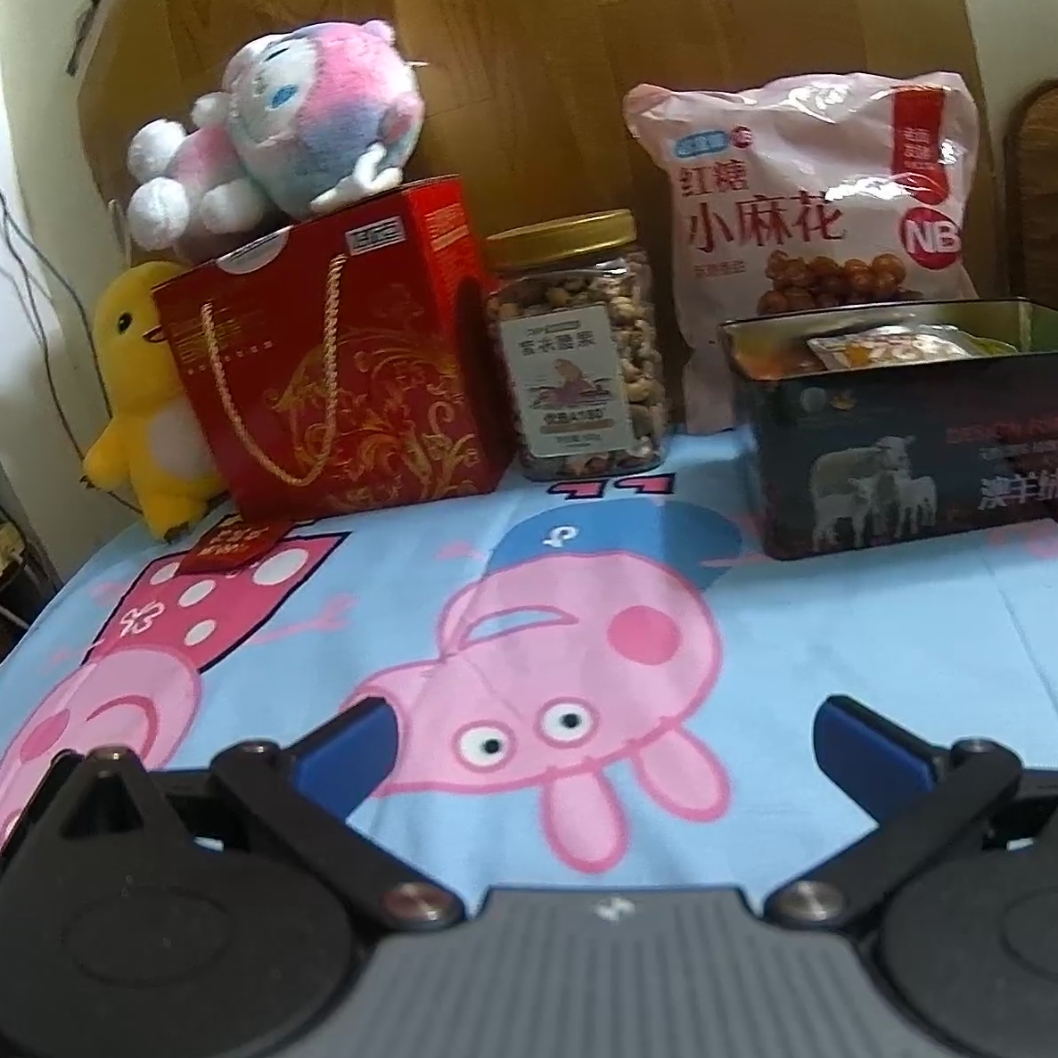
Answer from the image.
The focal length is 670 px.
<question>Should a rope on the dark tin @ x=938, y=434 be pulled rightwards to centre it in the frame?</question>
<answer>no</answer>
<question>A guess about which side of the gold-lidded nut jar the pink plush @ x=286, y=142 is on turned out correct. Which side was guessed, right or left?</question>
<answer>left</answer>
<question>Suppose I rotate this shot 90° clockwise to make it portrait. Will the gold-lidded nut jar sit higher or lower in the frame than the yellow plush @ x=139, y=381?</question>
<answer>lower</answer>
